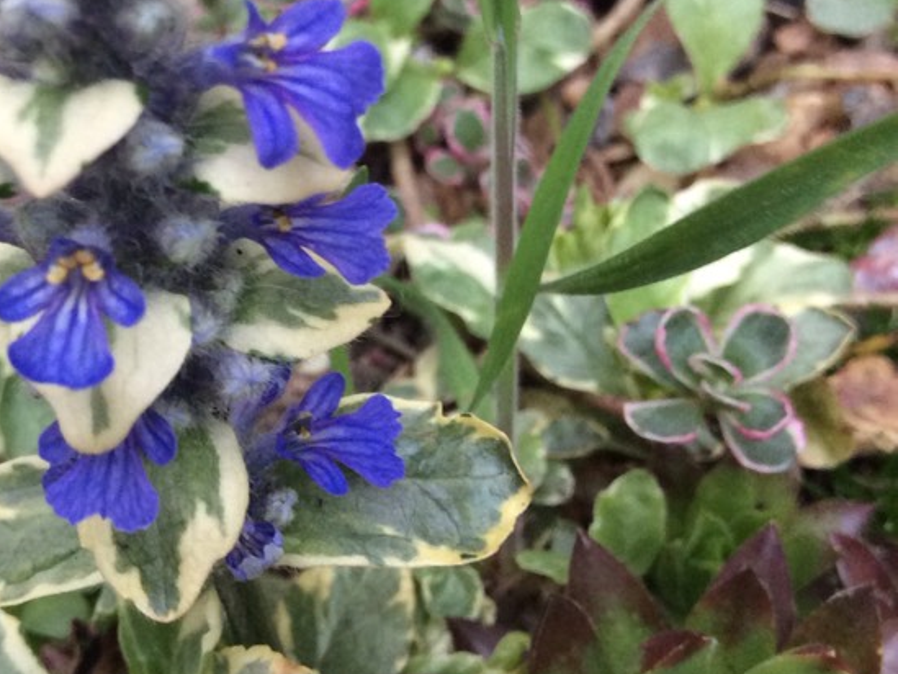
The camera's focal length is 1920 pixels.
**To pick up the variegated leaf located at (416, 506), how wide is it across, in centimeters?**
Something like 2 cm.

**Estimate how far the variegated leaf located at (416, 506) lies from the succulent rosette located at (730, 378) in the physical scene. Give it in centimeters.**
Best guess: 6 cm.

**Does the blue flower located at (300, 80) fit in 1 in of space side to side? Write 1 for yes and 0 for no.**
1

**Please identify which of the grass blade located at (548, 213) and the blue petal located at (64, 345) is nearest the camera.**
The blue petal is closest.

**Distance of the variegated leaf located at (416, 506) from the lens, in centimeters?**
20 cm or so.

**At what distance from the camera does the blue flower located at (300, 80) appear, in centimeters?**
The depth is 17 cm.

